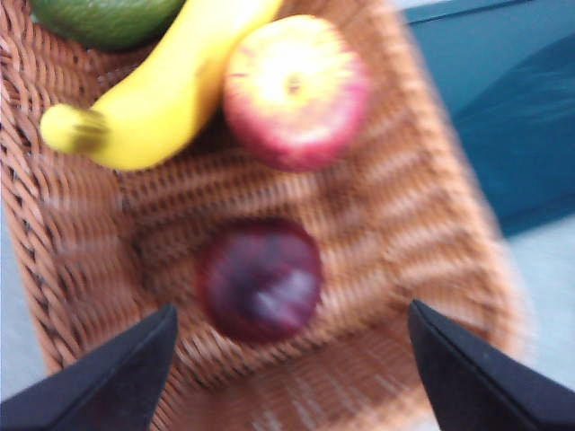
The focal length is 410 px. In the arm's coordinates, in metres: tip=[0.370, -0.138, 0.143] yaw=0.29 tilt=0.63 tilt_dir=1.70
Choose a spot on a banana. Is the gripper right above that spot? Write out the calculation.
Banana: at (163, 100)
Spot straight below the gripper: (284, 317)
Gap right in the picture ≈ -0.055 m
Gap up in the picture ≈ 0.097 m
Picture right, in the arm's axes = (cos(yaw), sin(yaw)) = (cos(0.29), sin(0.29)) = (0.958, 0.286)
Picture up, in the arm's axes = (-sin(yaw), cos(yaw)) = (-0.286, 0.958)
Move = gap right × picture right + gap up × picture up = -0.055 × (0.958, 0.286) + 0.097 × (-0.286, 0.958) = (-0.080, 0.077) m
New position = tip + move = (0.370, -0.138) + (-0.080, 0.077) = (0.290, -0.061) m
Distance to move = √((-0.080)² + 0.077²) = 0.111 m
Lined up (within 0.02 m)? 0.111 ≥ 0.02, so no
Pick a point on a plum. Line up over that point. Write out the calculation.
Plum: at (261, 281)
Spot straight below the gripper: (284, 317)
Gap right in the picture ≈ -0.009 m
Gap up in the picture ≈ 0.014 m
Picture right, in the arm's axes = (cos(yaw), sin(yaw)) = (cos(0.29), sin(0.29)) = (0.958, 0.286)
Picture up, in the arm's axes = (-sin(yaw), cos(yaw)) = (-0.286, 0.958)
Move = gap right × picture right + gap up × picture up = -0.009 × (0.958, 0.286) + 0.014 × (-0.286, 0.958) = (-0.013, 0.011) m
New position = tip + move = (0.370, -0.138) + (-0.013, 0.011) = (0.357, -0.127) m
Distance to move = √((-0.013)² + 0.011²) = 0.017 m
Lined up already (within 0.02 m)? 0.017 < 0.02, so yes
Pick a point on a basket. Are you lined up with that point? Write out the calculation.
Basket: at (404, 225)
Spot straight below the gripper: (284, 317)
Gap right in the picture ≈ 0.069 m
Gap up in the picture ≈ 0.048 m
Picture right, in the arm's axes = (cos(yaw), sin(yaw)) = (cos(0.29), sin(0.29)) = (0.958, 0.286)
Picture up, in the arm's axes = (-sin(yaw), cos(yaw)) = (-0.286, 0.958)
Move = gap right × picture right + gap up × picture up = 0.069 × (0.958, 0.286) + 0.048 × (-0.286, 0.958) = (0.052, 0.066) m
New position = tip + move = (0.370, -0.138) + (0.052, 0.066) = (0.422, -0.072) m
Distance to move = √(0.052² + 0.066²) = 0.084 m
Lined up (within 0.02 m)? 0.084 ≥ 0.02, so no
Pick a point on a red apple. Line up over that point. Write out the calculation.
Red apple: at (296, 90)
Spot straight below the gripper: (284, 317)
Gap right in the picture ≈ 0.005 m
Gap up in the picture ≈ 0.098 m
Picture right, in the arm's axes = (cos(yaw), sin(yaw)) = (cos(0.29), sin(0.29)) = (0.958, 0.286)
Picture up, in the arm's axes = (-sin(yaw), cos(yaw)) = (-0.286, 0.958)
Move = gap right × picture right + gap up × picture up = 0.005 × (0.958, 0.286) + 0.098 × (-0.286, 0.958) = (-0.023, 0.095) m
New position = tip + move = (0.370, -0.138) + (-0.023, 0.095) = (0.347, -0.043) m
Distance to move = √((-0.023)² + 0.095²) = 0.098 m
Lined up already (within 0.02 m)? 0.098 ≥ 0.02, so no
